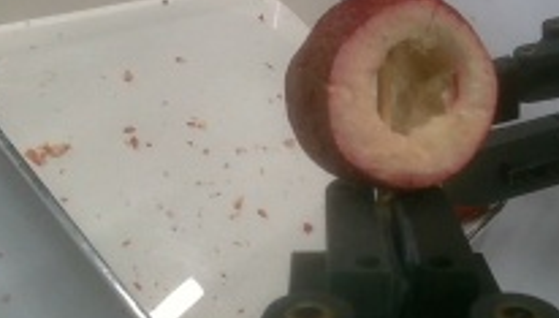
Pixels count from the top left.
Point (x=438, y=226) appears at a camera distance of 8 centimeters.
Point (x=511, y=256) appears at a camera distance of 21 centimeters.
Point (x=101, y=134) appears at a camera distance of 17 centimeters.
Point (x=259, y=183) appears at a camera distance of 18 centimeters.
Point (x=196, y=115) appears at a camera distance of 19 centimeters.
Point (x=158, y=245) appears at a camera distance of 15 centimeters.
